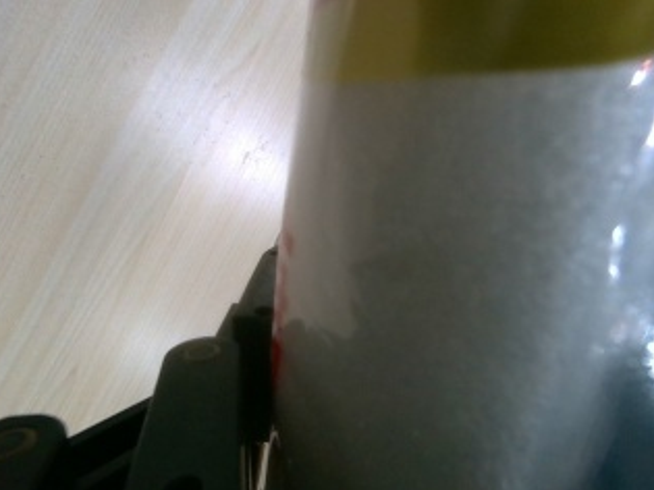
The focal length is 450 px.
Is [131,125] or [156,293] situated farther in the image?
[156,293]

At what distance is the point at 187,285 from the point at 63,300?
119 mm

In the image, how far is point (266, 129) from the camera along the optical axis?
0.344 meters

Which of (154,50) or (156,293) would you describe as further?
(156,293)

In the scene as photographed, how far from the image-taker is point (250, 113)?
0.314 metres

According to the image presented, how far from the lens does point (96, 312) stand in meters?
0.263

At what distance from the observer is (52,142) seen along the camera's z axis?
18.2 cm

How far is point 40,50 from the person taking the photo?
0.160 m

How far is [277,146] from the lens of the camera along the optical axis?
0.373m

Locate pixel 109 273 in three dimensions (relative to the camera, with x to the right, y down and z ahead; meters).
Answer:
(-0.121, 0.016, 0.255)

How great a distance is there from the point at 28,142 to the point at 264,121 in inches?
7.24

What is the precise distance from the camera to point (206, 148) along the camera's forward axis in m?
0.284

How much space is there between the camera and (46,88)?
16.9cm

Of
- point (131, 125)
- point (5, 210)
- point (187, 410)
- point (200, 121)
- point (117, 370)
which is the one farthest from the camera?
point (117, 370)

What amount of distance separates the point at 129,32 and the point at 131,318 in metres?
0.182

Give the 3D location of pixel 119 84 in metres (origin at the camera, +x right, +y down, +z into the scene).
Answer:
(-0.089, -0.070, 0.198)

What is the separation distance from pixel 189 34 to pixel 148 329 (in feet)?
0.665

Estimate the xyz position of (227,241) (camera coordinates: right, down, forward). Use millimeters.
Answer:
(-81, -3, 373)

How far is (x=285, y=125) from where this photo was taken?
14.51 inches

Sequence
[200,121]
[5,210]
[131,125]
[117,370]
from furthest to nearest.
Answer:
[117,370], [200,121], [131,125], [5,210]

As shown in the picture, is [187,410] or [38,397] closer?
[187,410]

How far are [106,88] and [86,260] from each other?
0.292 feet

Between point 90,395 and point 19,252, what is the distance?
14.7 centimetres
